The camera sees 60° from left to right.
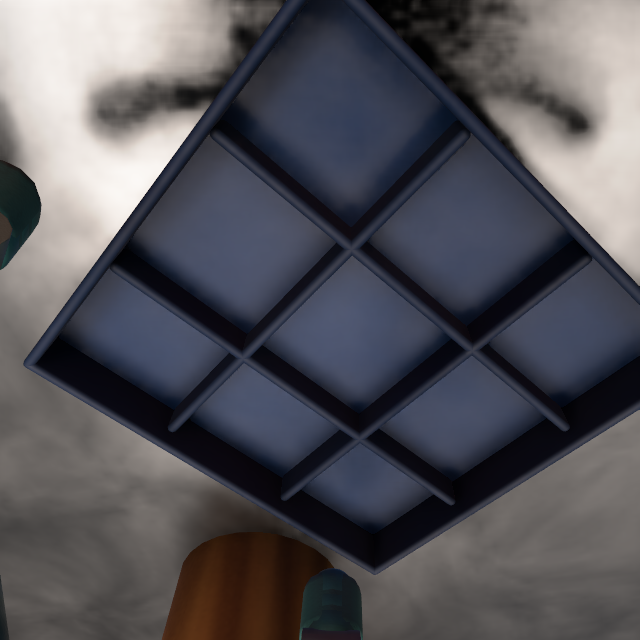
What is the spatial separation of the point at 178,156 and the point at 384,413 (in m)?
0.094

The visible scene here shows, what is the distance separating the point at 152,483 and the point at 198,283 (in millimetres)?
95

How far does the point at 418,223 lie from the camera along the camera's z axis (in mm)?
148

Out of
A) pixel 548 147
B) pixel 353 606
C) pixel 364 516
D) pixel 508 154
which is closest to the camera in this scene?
pixel 508 154

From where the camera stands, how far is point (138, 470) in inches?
8.27

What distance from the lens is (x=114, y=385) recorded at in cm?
17.4

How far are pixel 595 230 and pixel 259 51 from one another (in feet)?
0.333

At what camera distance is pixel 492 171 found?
14.0 cm

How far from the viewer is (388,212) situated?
0.135m

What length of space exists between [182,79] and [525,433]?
0.484 ft

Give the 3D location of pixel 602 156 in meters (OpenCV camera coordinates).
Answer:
(0.073, -0.042, 0.143)

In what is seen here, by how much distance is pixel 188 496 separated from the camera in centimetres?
21.6

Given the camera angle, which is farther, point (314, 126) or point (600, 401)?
point (600, 401)

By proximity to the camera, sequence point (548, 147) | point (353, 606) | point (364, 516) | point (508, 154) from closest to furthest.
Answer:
point (508, 154)
point (548, 147)
point (353, 606)
point (364, 516)

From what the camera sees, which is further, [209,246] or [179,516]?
[179,516]

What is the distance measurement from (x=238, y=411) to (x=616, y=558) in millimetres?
166

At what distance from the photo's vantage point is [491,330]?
0.153 metres

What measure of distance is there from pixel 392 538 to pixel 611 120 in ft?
0.499

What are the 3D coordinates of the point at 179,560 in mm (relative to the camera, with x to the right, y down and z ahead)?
(-60, 103, 238)

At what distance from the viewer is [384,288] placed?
6.25 inches

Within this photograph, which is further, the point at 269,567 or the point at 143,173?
the point at 269,567

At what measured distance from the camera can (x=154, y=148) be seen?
0.147m

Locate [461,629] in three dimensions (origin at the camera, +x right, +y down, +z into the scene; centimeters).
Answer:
(6.5, 14.2, 25.6)
